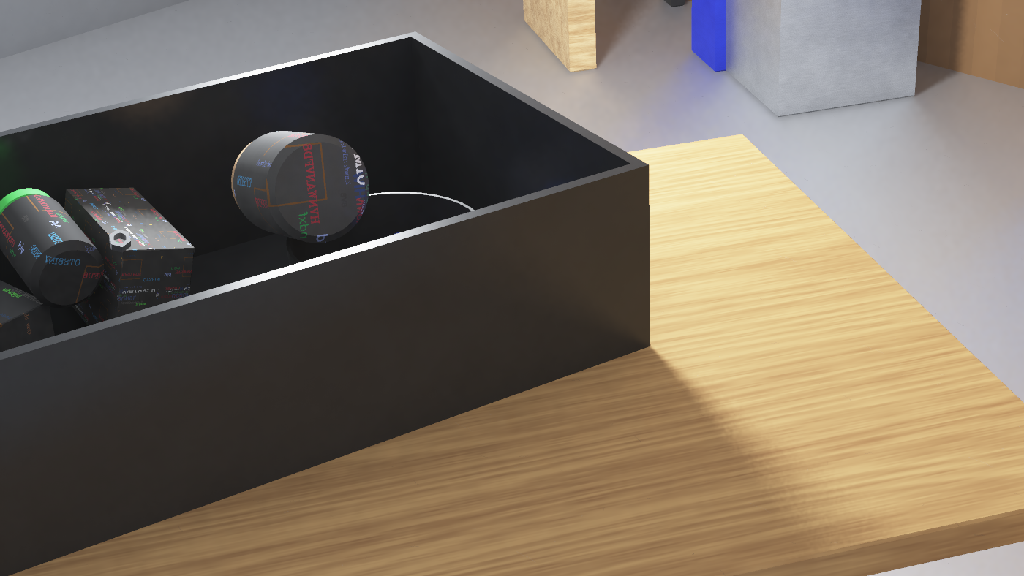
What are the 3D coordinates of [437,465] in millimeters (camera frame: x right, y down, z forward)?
(-57, 137, 1312)

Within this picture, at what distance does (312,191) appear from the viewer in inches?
53.67

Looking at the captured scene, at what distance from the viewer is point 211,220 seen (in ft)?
5.361

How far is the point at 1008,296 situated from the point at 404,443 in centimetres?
171.3

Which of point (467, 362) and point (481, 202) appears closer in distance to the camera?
point (467, 362)

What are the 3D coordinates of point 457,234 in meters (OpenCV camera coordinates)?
(-0.042, -0.041, 1.304)

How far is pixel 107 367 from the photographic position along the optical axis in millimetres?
1190

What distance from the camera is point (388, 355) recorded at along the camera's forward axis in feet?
4.313

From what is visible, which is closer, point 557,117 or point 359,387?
point 359,387

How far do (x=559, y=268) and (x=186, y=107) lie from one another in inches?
16.69

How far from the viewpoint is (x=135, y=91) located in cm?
379.8

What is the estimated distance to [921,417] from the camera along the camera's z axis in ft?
4.400

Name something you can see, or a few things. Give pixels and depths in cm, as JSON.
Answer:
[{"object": "jar", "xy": [48, 248], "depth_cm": 138.2}]

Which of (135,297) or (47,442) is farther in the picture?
(135,297)

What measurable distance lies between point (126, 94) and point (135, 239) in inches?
95.79

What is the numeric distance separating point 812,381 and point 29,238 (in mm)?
654

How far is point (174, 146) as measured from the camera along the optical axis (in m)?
1.583

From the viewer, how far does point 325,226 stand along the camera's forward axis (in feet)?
4.499
